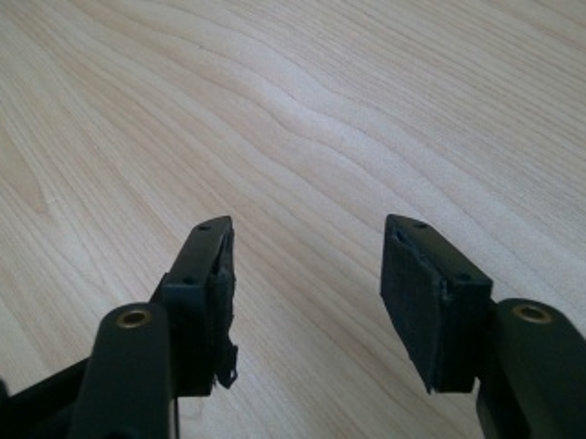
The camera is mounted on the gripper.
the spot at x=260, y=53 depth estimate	20 cm
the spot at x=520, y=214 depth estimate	16 cm
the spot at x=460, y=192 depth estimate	16 cm
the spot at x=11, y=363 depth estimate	16 cm
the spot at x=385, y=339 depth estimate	15 cm
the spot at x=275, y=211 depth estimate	17 cm
